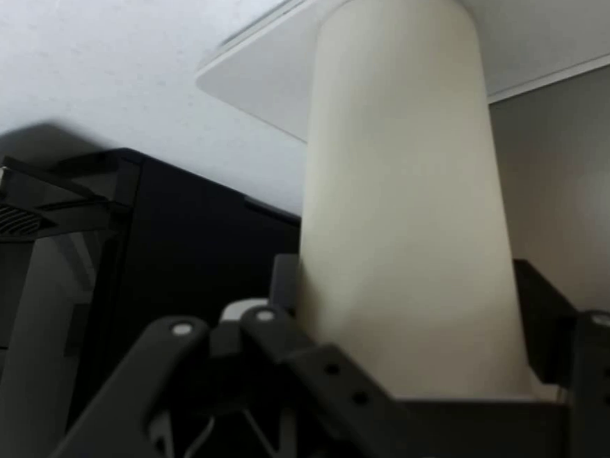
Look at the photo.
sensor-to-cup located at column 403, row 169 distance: 147 mm
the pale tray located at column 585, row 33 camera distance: 186 mm
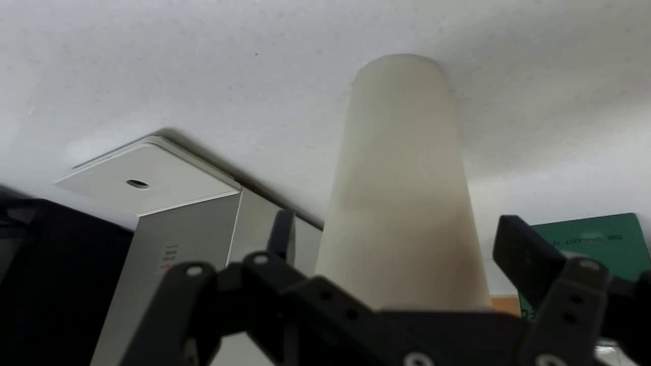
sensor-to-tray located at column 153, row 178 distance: 359 mm
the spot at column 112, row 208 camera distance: 508 mm
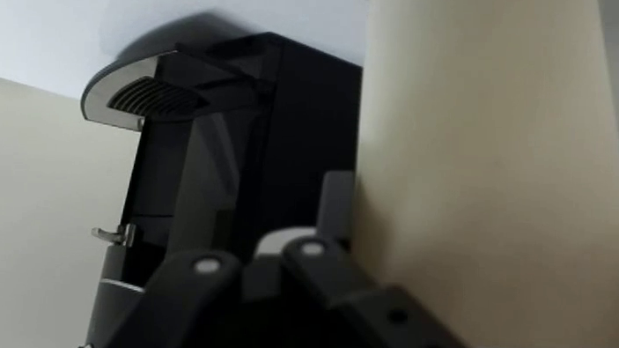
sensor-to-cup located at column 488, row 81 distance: 139 mm
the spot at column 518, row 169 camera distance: 132 mm
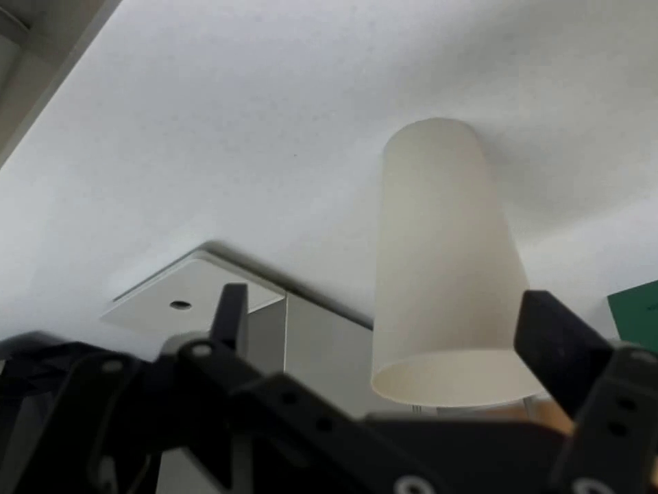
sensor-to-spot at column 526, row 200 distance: 375 mm
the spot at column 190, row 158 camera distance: 331 mm
